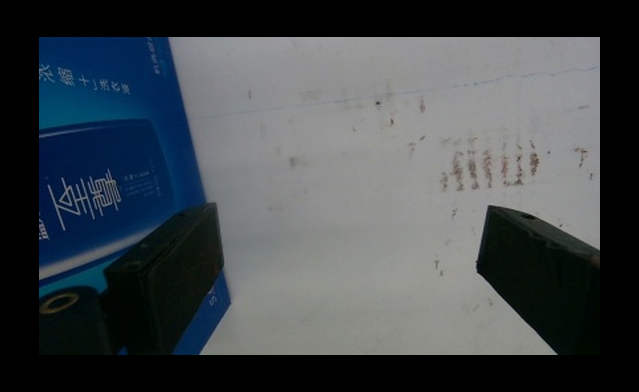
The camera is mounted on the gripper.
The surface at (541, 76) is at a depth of 19.9 centimeters.
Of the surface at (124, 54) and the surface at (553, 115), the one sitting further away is the surface at (553, 115).
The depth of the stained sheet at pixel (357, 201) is 22.8 centimeters.
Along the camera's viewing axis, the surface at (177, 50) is 20.8 centimeters out.
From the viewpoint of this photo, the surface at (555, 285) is 6.7 centimeters away.
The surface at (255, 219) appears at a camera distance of 23.7 centimeters.
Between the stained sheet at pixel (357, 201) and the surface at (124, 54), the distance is 17.6 centimeters.
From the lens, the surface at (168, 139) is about 18.9 centimeters away.
